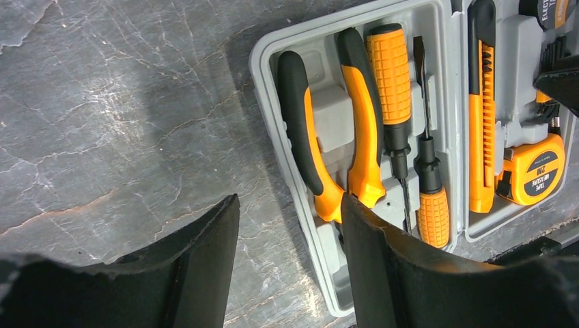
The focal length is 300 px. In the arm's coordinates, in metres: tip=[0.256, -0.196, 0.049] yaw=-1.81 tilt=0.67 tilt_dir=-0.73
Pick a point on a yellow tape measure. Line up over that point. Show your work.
Yellow tape measure: pixel (529, 177)
Spot straight below the gripper: (268, 176)
Error right in the image ≈ 0.217 m
Error up in the image ≈ -0.019 m
Image right, in the arm's axes = (cos(yaw), sin(yaw)) = (cos(-1.81), sin(-1.81)) = (-0.237, -0.972)
Image up, in the arm's axes = (-sin(yaw), cos(yaw)) = (0.972, -0.237)
Move = error right · image right + error up · image up = 0.217 · (-0.237, -0.972) + (-0.019) · (0.972, -0.237) = (-0.070, -0.206) m
Target = tip + move = (0.256, -0.196) + (-0.070, -0.206) = (0.186, -0.402) m
Distance to move = √((-0.070)² + (-0.206)²) = 0.218 m
Lined up already (within 0.02 m)? 0.218 ≥ 0.02, so no
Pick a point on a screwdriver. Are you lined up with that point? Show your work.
Screwdriver: pixel (384, 39)
Spot straight below the gripper: (268, 176)
Error right in the image ≈ 0.060 m
Error up in the image ≈ 0.079 m
Image right, in the arm's axes = (cos(yaw), sin(yaw)) = (cos(-1.81), sin(-1.81)) = (-0.237, -0.972)
Image up, in the arm's axes = (-sin(yaw), cos(yaw)) = (0.972, -0.237)
Move = error right · image right + error up · image up = 0.060 · (-0.237, -0.972) + 0.079 · (0.972, -0.237) = (0.063, -0.077) m
Target = tip + move = (0.256, -0.196) + (0.063, -0.077) = (0.319, -0.273) m
Distance to move = √(0.063² + (-0.077)²) = 0.099 m
Lined up (within 0.02 m)? 0.099 ≥ 0.02, so no
